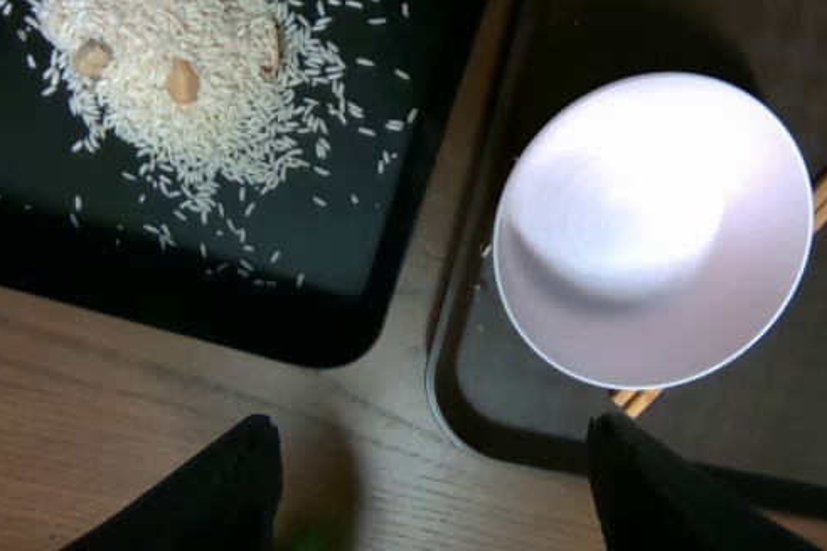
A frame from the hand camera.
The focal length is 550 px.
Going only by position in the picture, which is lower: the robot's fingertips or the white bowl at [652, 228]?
the robot's fingertips

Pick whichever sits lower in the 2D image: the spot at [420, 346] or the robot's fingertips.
the robot's fingertips

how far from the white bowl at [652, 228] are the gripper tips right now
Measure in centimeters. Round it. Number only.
18

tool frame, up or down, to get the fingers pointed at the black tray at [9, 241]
down

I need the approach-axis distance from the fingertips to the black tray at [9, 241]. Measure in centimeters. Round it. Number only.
14

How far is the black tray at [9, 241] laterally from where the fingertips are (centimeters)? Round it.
left: 18

